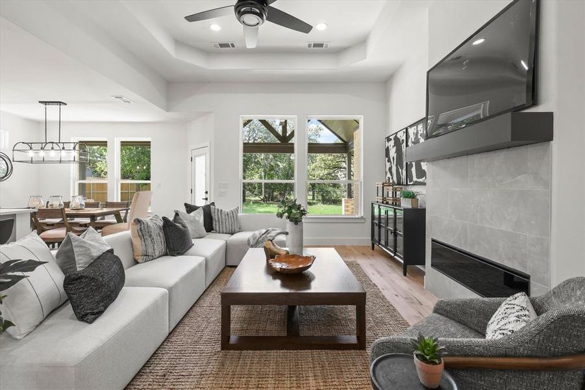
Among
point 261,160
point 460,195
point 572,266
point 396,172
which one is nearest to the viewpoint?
point 572,266

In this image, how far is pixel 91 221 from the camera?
16.0 ft

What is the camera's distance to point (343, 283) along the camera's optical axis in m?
2.20

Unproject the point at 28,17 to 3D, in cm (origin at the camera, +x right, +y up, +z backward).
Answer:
(-253, 169, -287)

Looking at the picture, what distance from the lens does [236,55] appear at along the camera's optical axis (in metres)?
5.14

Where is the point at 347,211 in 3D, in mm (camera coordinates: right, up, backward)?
(1089, -327, -5906)

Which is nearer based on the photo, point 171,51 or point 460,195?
point 460,195

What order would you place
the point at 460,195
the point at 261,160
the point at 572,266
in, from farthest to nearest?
the point at 261,160
the point at 460,195
the point at 572,266

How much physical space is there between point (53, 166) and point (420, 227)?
7.78 m

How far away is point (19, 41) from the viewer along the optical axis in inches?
120

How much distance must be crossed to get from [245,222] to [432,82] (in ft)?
10.8

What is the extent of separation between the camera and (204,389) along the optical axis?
167 cm

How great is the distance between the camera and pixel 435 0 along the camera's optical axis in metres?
3.21

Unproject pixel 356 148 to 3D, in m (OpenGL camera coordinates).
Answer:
(1.28, 0.92, -5.94)

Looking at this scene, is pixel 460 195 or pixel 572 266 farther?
pixel 460 195

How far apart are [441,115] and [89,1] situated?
395 centimetres

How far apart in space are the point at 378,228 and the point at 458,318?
337 centimetres

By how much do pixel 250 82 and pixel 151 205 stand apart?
11.8 ft

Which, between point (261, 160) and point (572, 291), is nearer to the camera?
point (572, 291)

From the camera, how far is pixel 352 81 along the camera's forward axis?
224 inches

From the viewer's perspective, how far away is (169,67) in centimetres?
512

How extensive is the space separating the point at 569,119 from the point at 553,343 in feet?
4.34

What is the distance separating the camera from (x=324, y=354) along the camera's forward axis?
2012 millimetres
